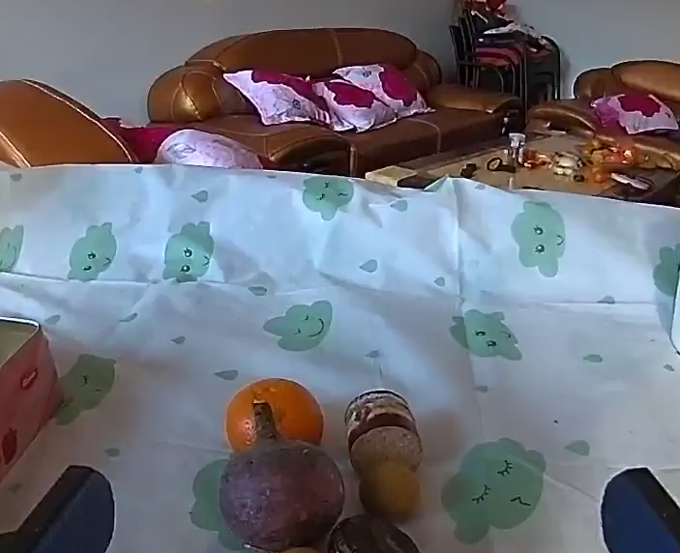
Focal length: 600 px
Is pixel (367, 132) nearer the camera than pixel (574, 11), or is it the reverse?

pixel (367, 132)

distance camera pixel (126, 357)
(Unit: inches)

about 14.1 inches

Of the two, pixel (137, 488) and pixel (48, 410), which is closest to the camera?

pixel (137, 488)

Tell me the distance between the camera and pixel (254, 458). (Unit: inches)

about 8.7 inches

